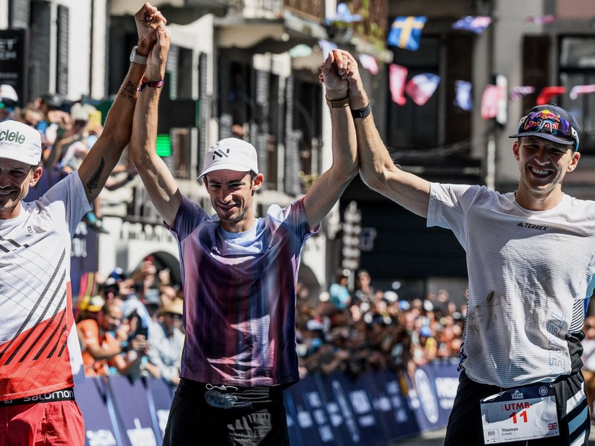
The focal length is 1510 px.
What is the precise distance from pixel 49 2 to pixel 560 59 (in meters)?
18.8

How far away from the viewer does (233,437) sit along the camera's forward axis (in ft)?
21.6

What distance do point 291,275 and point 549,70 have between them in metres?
30.1

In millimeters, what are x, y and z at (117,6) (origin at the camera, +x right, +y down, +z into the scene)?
(-2679, -3216, 22362)

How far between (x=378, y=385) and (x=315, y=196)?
48.9 feet

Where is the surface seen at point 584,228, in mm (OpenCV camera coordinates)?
(1276, 24, 6731)

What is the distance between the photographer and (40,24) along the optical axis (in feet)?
66.2

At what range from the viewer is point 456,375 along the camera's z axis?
26.8 metres

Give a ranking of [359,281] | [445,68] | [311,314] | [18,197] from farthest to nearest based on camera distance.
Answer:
[445,68], [359,281], [311,314], [18,197]

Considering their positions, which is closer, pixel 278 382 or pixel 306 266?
pixel 278 382

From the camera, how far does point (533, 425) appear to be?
6.68 m

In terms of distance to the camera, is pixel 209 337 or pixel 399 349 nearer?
pixel 209 337

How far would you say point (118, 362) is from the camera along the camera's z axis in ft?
44.7

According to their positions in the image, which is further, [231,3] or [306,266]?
[306,266]

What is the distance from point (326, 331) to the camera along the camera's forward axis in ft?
66.4

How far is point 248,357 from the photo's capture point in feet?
21.6

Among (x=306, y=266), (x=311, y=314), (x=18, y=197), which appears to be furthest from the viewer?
(x=306, y=266)

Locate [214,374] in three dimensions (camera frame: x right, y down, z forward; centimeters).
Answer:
(-36, 66, 657)

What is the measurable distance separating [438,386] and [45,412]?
763 inches

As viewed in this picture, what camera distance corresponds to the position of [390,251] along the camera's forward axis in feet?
118

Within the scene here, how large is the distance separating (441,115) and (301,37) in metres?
9.53

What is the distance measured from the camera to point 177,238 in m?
6.93

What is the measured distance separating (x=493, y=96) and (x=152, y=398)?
23.2 metres
